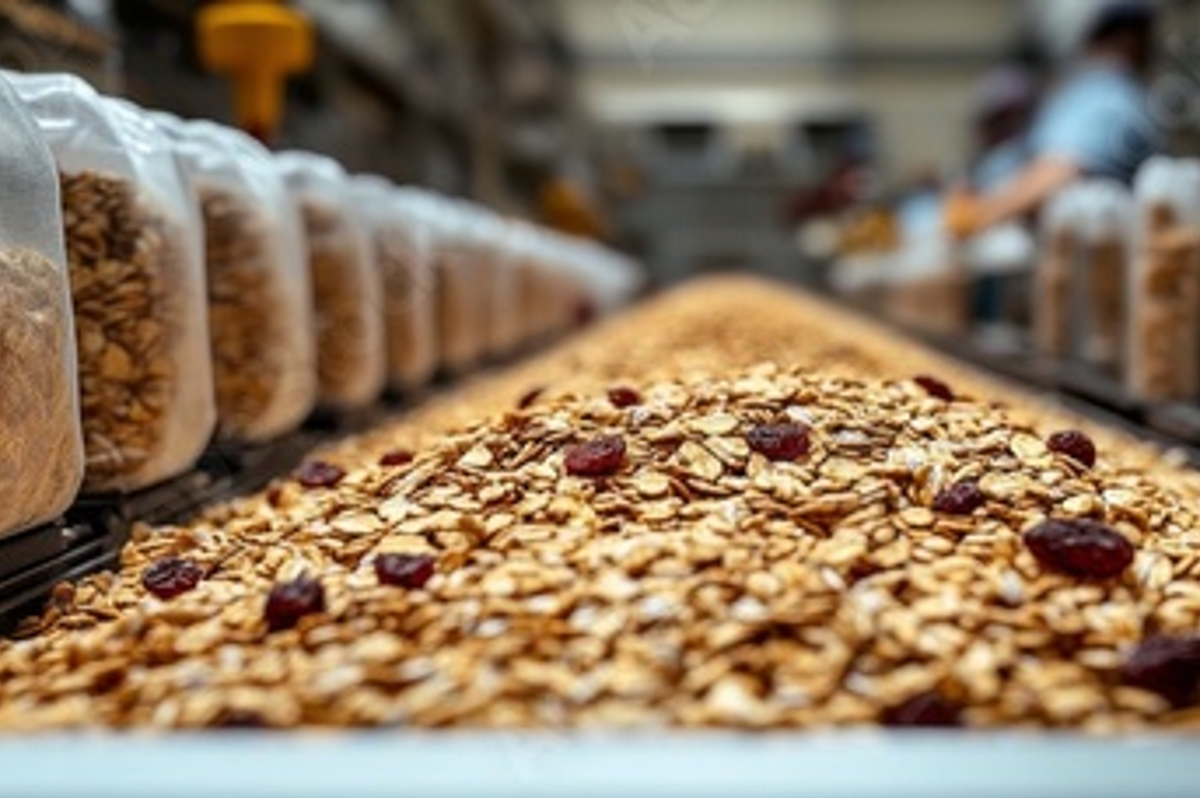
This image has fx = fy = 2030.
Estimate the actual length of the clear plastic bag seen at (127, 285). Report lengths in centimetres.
16.5
